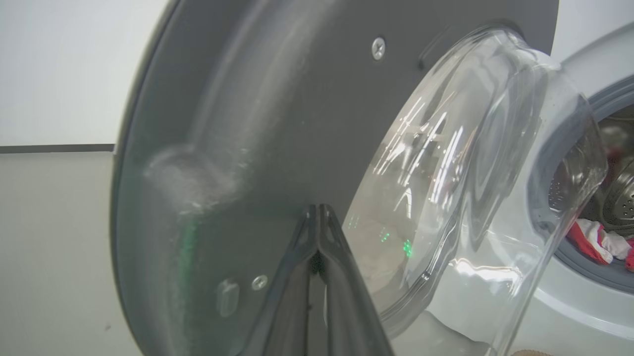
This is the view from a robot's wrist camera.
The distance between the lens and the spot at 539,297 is 41.5 centimetres.
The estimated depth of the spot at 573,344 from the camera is 38.6 centimetres.
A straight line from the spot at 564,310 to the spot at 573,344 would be 5.9 centimetres long.
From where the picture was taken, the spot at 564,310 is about 39.5 centimetres away.
